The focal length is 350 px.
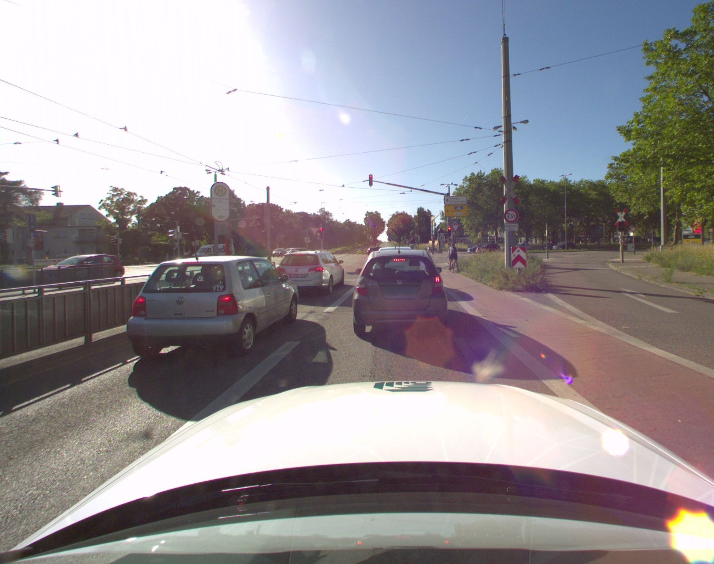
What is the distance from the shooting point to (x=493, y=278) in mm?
13681

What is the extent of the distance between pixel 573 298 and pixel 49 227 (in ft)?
287

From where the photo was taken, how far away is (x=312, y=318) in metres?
8.08

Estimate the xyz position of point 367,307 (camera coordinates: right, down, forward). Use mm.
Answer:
(213, 409, 6052)

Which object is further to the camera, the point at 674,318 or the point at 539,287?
the point at 539,287

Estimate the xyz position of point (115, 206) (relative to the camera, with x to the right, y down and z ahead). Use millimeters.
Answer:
(-41146, -13155, 65754)

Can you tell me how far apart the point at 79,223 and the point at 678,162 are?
10411 centimetres

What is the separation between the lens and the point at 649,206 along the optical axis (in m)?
34.4

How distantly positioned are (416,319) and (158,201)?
72.3 m

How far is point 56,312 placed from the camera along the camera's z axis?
588 cm

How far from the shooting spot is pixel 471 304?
30.5 feet

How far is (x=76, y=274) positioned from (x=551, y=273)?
22.8 m

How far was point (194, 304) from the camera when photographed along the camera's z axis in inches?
207

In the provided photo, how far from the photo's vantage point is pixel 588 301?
29.8 feet

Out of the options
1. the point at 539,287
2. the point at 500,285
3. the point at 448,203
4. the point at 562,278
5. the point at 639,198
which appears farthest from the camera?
the point at 639,198

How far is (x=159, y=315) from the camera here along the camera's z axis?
5.37 meters

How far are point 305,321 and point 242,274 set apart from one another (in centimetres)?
242

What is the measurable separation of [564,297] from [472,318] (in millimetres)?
4494

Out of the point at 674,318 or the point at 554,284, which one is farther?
the point at 554,284

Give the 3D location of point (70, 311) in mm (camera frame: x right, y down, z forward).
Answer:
(-4336, 410, 6099)

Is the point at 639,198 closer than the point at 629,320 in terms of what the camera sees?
No

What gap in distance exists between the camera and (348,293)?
1232cm

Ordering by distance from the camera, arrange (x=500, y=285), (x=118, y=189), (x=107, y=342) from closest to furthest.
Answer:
(x=107, y=342)
(x=500, y=285)
(x=118, y=189)
